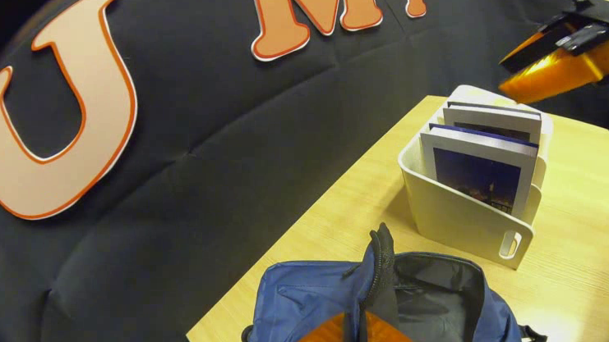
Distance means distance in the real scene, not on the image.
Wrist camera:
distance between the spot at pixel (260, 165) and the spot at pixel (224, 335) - 0.40 m
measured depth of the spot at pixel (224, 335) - 0.43 m
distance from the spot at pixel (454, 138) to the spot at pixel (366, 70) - 0.36 m
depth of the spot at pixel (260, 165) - 0.47 m
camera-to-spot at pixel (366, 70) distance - 0.57 m
